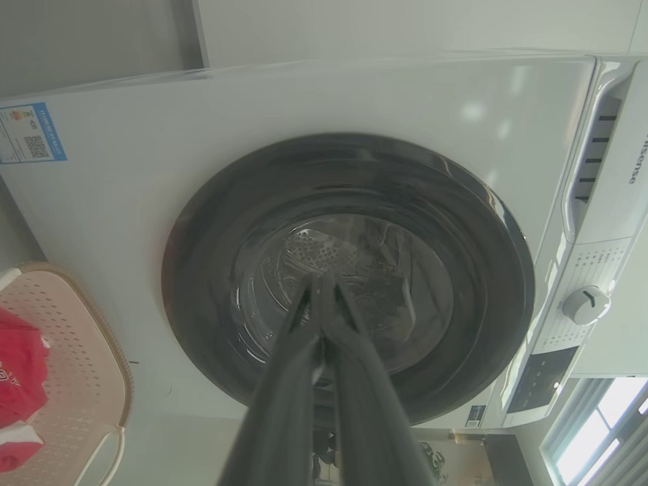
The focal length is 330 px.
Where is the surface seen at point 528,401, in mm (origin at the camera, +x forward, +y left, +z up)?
(572, -373, -289)

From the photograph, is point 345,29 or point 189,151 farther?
point 345,29

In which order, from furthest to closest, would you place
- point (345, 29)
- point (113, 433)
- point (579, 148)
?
point (345, 29) > point (113, 433) > point (579, 148)

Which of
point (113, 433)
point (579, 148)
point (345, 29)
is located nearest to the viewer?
point (579, 148)

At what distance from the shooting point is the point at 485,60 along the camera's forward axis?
321 mm

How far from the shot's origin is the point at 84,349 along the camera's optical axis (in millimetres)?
483

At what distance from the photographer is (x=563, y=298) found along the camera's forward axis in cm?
45.6

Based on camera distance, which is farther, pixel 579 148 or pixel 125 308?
pixel 125 308

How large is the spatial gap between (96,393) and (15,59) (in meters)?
0.527

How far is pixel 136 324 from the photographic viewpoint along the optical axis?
21.74 inches

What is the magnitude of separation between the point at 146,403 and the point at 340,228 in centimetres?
58.3

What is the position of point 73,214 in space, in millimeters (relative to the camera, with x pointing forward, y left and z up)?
(459, 345, 39)

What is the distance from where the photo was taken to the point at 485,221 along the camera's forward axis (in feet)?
1.200

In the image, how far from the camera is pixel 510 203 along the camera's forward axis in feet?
1.275

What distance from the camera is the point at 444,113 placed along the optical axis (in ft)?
1.125

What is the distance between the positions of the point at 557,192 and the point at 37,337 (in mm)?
694

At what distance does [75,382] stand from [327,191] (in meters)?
0.496

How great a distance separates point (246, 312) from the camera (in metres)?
0.481

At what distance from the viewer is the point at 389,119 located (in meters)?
0.350

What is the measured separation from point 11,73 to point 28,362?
0.425 m

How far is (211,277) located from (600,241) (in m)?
0.503

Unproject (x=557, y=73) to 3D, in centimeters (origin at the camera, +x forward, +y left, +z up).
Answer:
(32.0, -22.9, 16.6)
